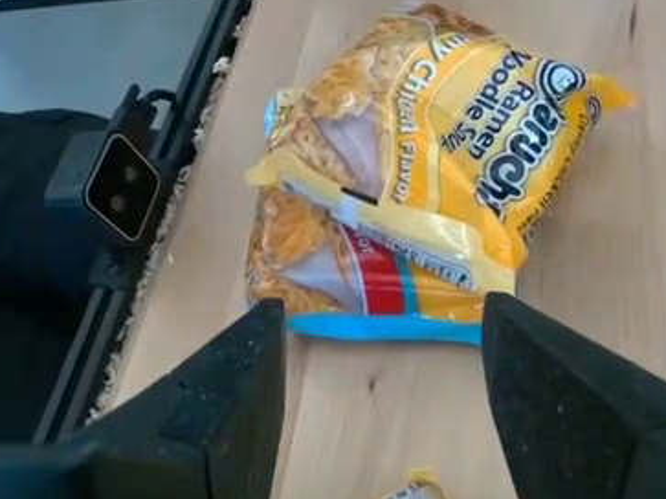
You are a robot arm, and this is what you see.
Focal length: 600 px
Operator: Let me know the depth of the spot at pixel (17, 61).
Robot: 192.3 cm.
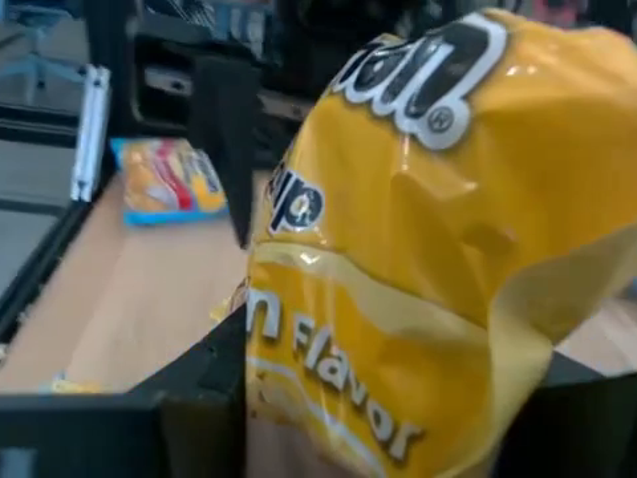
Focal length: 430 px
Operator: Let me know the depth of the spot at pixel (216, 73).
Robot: 18.6 cm.
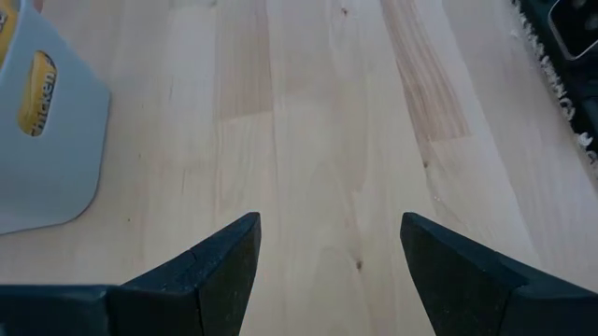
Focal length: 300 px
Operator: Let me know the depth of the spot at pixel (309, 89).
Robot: 22.5 cm.
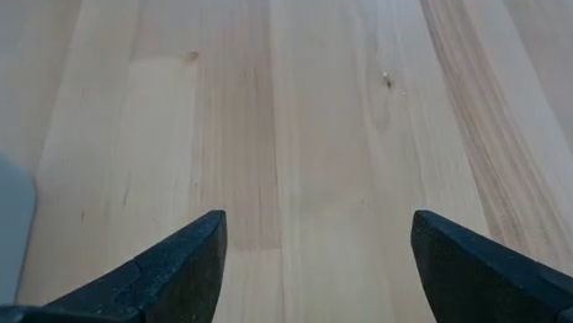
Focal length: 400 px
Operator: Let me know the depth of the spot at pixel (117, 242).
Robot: 20.3 cm.
